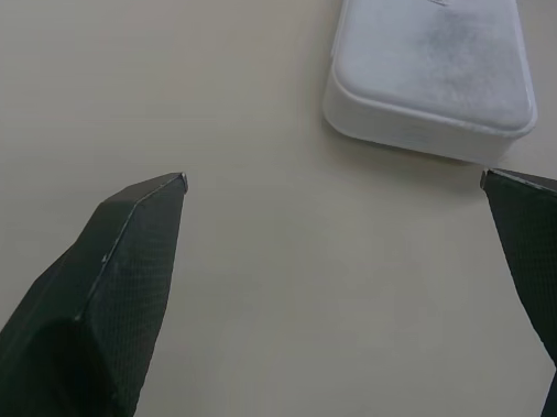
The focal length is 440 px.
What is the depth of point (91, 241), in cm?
6.5
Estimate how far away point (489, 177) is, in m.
0.098
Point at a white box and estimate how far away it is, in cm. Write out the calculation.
Pixel: (430, 30)
Edges: (340, 11), (524, 48)
Apparent span = √((524 − 340)² + (48 − 11)²) = 188 px
Physical span ≈ 8.3 cm
Depth = focal length × physical span ÷ apparent span = 440 × 8.3 ÷ 188 = 19.4 cm
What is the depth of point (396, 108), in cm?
16.8
